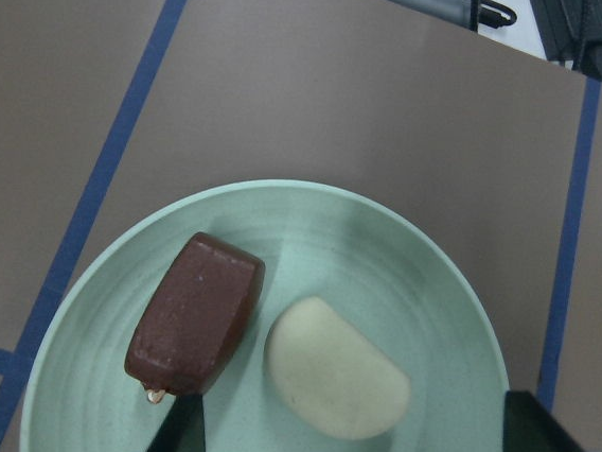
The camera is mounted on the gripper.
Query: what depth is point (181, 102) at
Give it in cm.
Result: 24.9 cm
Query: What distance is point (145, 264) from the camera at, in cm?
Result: 21.5 cm
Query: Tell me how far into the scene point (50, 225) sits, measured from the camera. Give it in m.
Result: 0.227 m
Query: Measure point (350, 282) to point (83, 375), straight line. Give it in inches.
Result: 4.8 in
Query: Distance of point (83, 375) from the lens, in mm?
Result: 204 mm
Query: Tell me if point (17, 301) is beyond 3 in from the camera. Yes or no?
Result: yes
